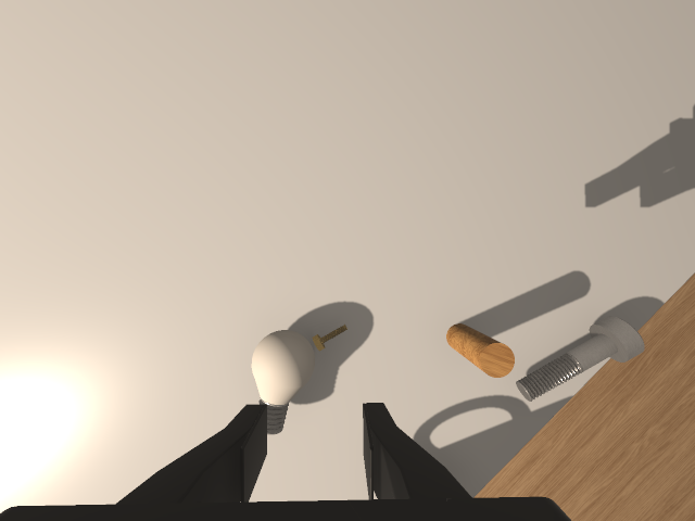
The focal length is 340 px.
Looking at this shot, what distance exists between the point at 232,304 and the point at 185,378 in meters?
0.082

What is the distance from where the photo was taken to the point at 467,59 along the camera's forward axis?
1.059 ft

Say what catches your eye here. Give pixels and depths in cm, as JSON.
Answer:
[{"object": "cylinder", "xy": [481, 350], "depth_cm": 24.6}, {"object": "bulb", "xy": [281, 372], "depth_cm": 26.3}, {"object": "bolt", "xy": [328, 337], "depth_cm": 30.8}]

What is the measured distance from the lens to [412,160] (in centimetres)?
32.1

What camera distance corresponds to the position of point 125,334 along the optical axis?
0.313 m

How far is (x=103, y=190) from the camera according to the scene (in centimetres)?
31.4

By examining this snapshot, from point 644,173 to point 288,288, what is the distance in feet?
1.189

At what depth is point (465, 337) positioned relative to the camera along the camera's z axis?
28.1 centimetres

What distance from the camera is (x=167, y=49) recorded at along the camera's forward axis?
31.6 cm

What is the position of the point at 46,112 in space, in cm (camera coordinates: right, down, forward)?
(-28.2, -13.9, 31.3)

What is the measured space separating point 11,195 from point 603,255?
56.3 centimetres

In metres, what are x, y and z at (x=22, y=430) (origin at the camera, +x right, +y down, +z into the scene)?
(-0.302, 0.158, 0.311)

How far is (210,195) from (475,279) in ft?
0.867

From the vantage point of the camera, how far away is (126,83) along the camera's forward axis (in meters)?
0.315

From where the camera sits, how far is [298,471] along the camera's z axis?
1.038 ft
